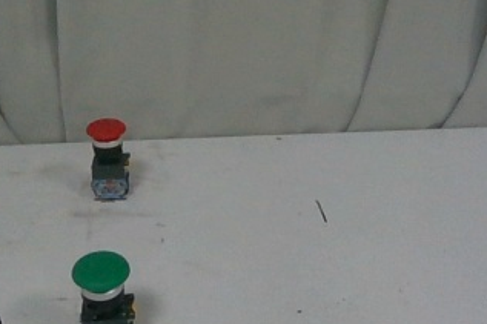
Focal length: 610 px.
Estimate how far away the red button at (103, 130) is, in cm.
57.9
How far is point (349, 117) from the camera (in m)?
0.72
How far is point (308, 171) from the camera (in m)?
0.66
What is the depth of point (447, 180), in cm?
63.9
